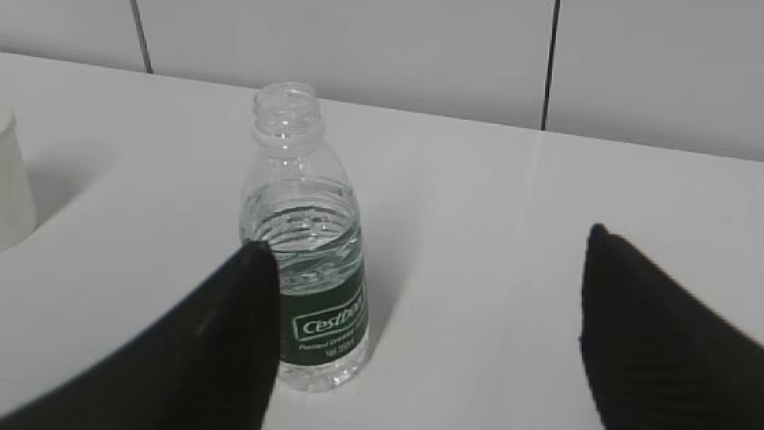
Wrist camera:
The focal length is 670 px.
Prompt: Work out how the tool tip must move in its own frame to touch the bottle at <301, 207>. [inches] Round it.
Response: 2 inches left, 4 inches down and 7 inches forward

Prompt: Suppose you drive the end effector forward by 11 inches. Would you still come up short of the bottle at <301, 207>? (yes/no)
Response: no

